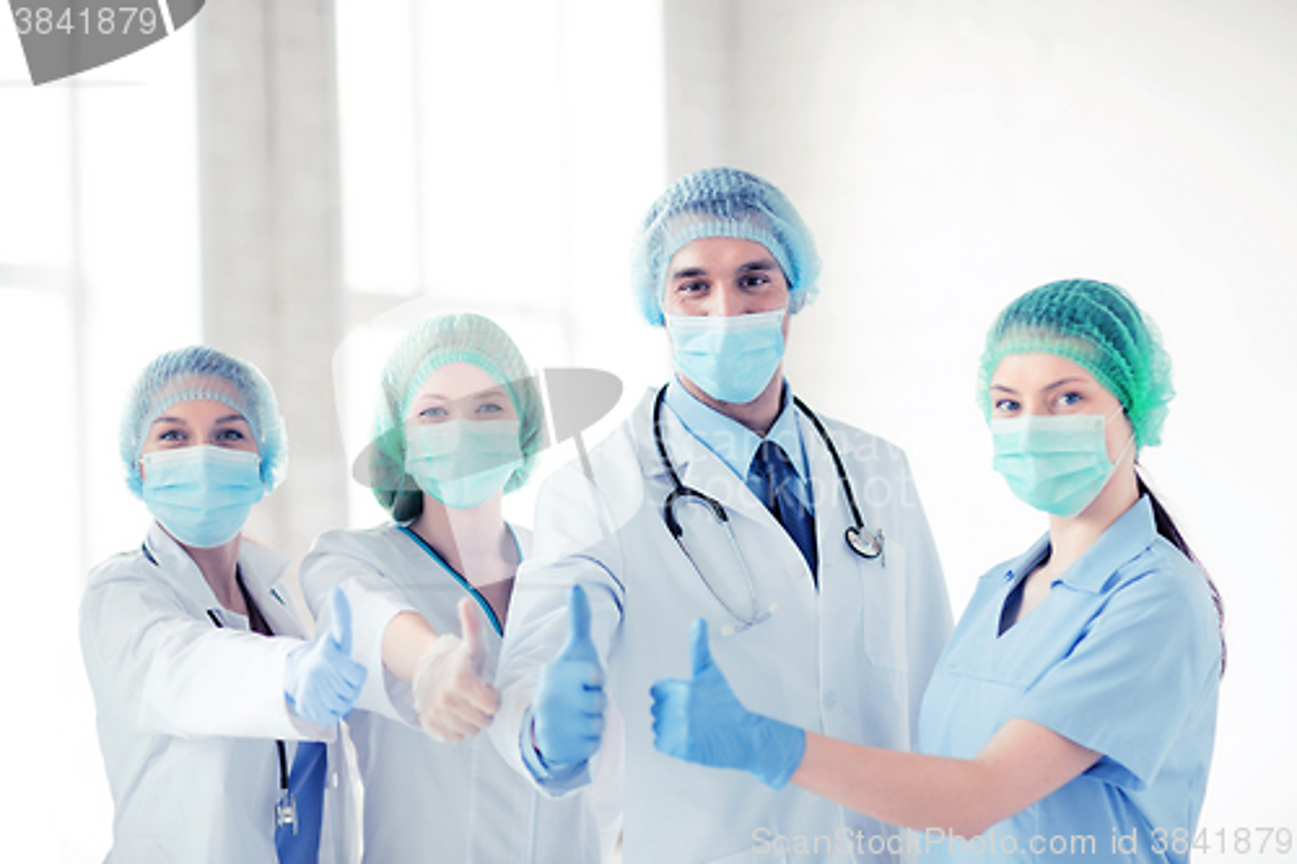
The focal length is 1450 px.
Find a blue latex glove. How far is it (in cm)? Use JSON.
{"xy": [571, 696], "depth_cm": 132.6}
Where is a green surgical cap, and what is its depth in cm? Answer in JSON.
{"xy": [418, 369], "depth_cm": 170.2}
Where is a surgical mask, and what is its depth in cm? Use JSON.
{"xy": [1054, 460], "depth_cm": 151.5}
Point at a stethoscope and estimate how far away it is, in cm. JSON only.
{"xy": [286, 797], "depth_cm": 166.5}
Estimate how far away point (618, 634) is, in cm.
158.3
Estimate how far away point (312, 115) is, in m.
1.837
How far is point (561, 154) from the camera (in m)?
2.102
